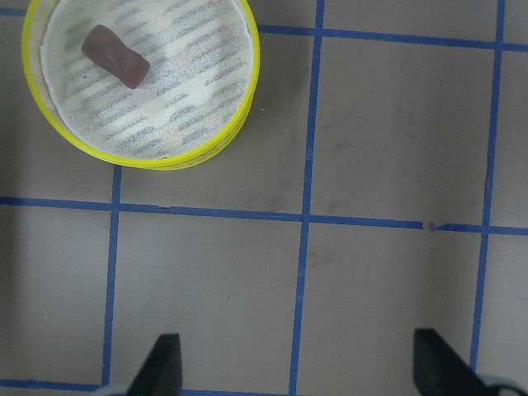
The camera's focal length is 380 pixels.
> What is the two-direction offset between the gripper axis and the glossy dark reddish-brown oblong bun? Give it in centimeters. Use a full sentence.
To aim the arm at the glossy dark reddish-brown oblong bun, jog it 17 centimetres left and 18 centimetres up.
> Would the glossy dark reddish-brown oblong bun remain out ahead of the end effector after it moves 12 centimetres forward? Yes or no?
yes
